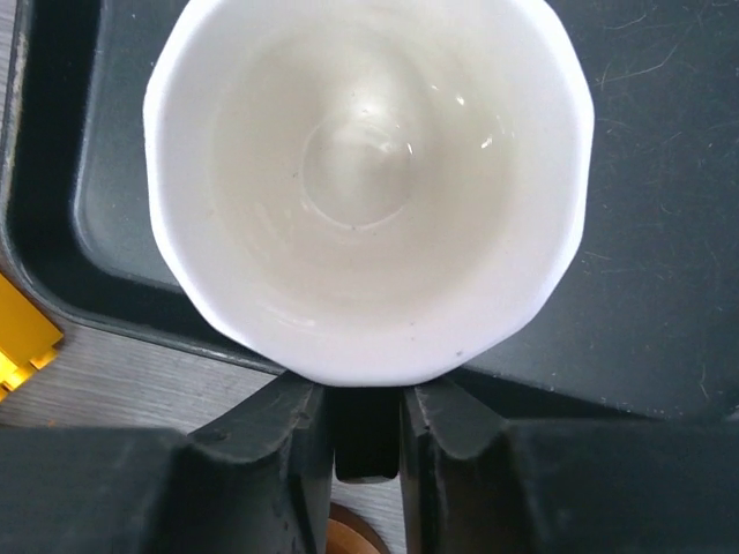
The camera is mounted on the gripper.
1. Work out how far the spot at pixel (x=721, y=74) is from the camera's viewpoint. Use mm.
197mm.
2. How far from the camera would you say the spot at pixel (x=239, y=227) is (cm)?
11.0cm.
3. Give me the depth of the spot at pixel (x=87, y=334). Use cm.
21.4cm.
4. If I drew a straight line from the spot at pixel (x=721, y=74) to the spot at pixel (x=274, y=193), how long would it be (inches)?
7.5in.
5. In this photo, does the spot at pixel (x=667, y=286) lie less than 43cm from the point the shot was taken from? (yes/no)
Yes.
